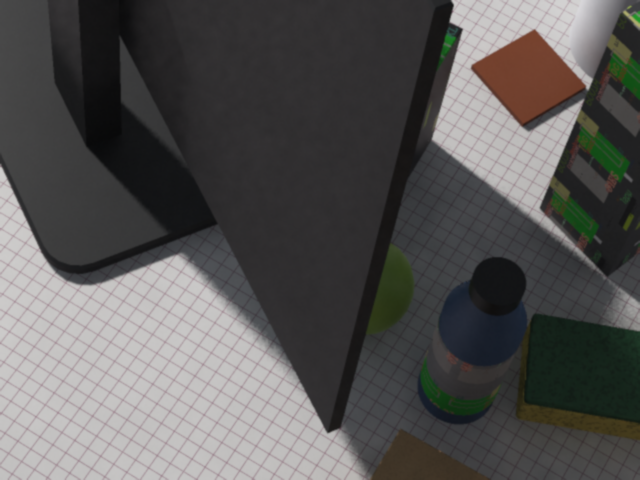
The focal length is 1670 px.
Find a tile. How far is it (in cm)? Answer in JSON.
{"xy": [528, 77], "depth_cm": 115.6}
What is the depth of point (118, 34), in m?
0.999
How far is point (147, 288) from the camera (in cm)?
105.6
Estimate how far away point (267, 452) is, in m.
1.010
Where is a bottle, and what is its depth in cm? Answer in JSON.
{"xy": [474, 343], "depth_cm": 93.7}
